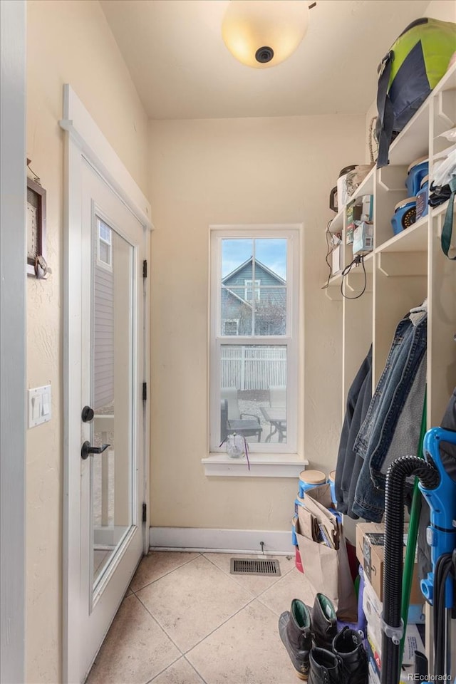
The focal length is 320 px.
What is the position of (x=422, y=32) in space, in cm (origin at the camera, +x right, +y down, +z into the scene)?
(60, -95, 98)

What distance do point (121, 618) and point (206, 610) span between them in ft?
1.40

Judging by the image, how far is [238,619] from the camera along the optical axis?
62.2 inches

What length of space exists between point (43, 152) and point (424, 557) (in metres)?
1.71

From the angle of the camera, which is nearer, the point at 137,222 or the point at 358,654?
the point at 358,654

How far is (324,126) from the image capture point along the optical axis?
2.09 metres

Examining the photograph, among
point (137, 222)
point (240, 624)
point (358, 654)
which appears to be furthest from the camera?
point (137, 222)

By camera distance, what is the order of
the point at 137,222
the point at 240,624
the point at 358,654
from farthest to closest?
the point at 137,222, the point at 240,624, the point at 358,654

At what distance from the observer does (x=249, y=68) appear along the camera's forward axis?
67.9 inches

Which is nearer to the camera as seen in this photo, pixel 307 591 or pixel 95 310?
pixel 95 310

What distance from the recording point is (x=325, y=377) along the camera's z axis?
2.12 meters

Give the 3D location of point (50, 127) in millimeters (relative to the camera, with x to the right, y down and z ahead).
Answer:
(-587, -712, 1049)

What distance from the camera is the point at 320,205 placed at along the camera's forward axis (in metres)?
2.11

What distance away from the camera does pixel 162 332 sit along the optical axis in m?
2.18

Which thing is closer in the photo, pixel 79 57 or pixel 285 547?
pixel 79 57

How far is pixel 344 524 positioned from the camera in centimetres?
175

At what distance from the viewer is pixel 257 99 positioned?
1.95 metres

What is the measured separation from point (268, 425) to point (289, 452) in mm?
242

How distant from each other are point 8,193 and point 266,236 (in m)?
1.93

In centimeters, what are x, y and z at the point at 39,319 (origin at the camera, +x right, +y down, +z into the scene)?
(-60, -7, 101)

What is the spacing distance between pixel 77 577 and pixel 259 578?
113 cm

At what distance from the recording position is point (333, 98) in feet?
6.39

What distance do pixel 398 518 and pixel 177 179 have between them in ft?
7.25
